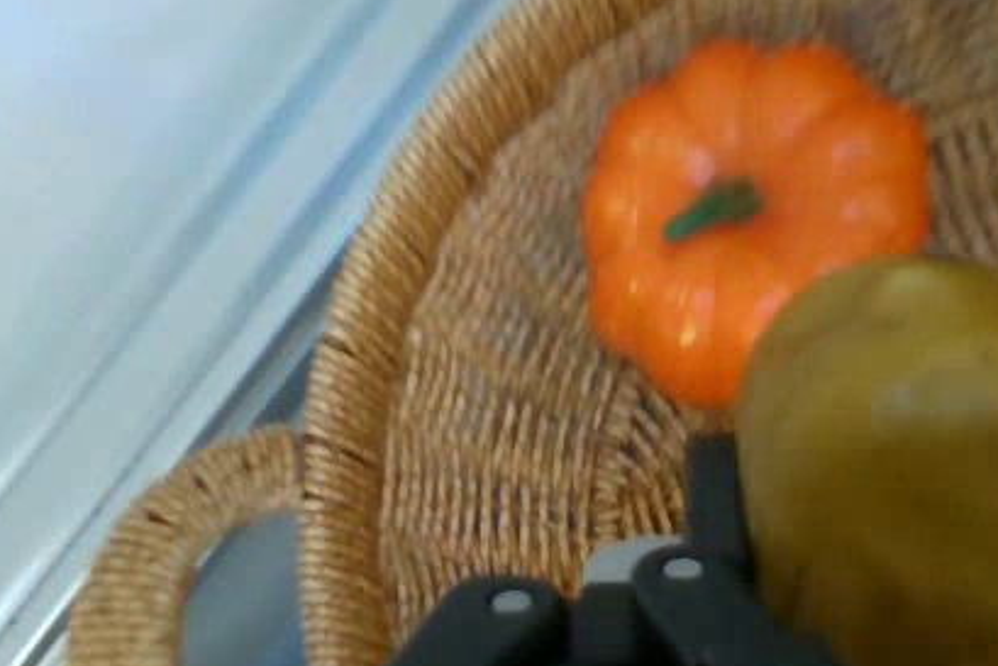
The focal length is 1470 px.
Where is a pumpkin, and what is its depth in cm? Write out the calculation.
Location: (760, 169)
Edges: (593, 323), (873, 87)
Size in the image = √((873 − 593)² + (323 − 87)²) = 366 px
True size ≈ 8.0 cm
Distance = focal length × true size / size in the image = 1470 × 8.0 / 366 = 32.1 cm
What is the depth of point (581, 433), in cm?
36.4
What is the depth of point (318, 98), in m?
0.450
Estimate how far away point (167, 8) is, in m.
0.452
